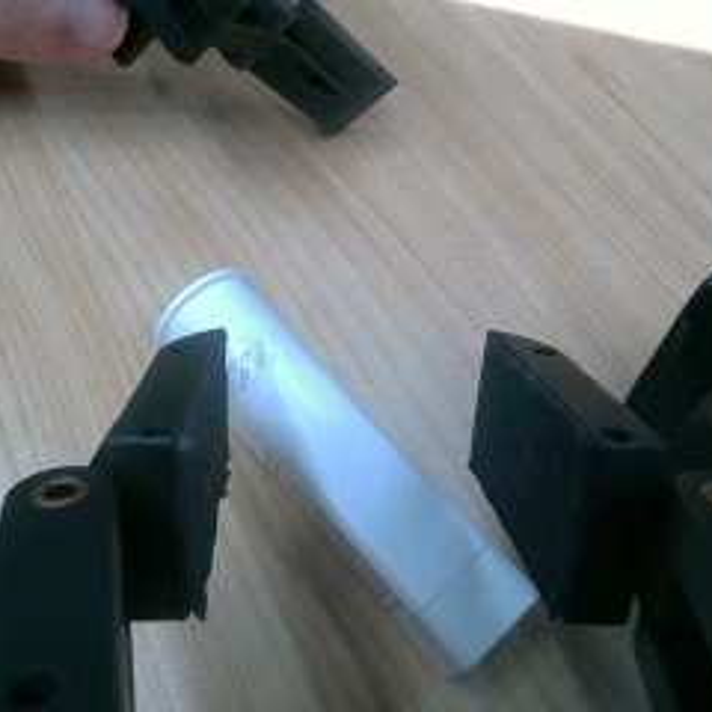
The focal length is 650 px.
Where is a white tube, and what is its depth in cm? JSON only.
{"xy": [455, 585], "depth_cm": 11.0}
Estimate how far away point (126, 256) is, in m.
0.173
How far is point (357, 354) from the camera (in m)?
0.158
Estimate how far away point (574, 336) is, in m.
0.161
